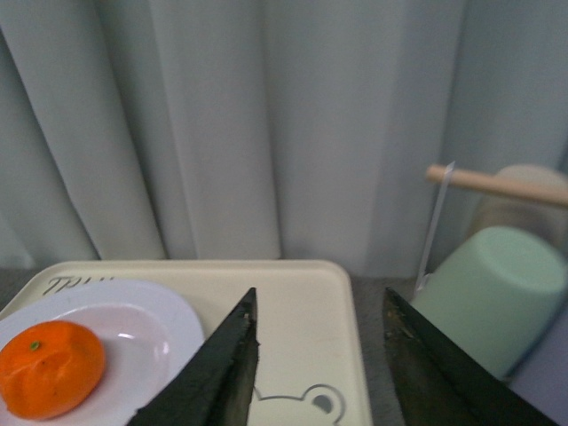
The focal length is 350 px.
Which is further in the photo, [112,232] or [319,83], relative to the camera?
[112,232]

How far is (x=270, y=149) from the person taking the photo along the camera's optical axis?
374 mm

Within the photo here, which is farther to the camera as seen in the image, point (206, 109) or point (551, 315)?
point (206, 109)

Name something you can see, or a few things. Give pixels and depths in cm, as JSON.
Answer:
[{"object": "pale green cup", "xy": [488, 294], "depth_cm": 21.0}]

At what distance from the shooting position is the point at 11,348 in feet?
0.961

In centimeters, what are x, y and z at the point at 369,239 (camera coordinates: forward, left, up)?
(39.6, -9.5, -2.4)

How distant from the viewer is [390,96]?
0.314 metres

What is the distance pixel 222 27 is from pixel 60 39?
0.138 meters

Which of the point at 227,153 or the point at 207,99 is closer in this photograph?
the point at 207,99

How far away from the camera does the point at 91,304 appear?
41.4 centimetres

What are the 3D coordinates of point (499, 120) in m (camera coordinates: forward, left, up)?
(0.341, -0.209, 0.094)

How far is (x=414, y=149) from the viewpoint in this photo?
1.154 feet

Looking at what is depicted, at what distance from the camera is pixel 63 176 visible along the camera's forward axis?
0.374 meters

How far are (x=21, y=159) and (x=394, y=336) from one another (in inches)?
17.16

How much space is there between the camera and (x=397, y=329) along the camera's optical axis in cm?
8.8

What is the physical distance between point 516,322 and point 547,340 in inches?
0.68

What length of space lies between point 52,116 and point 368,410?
39.2 cm

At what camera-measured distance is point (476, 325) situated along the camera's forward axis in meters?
0.221
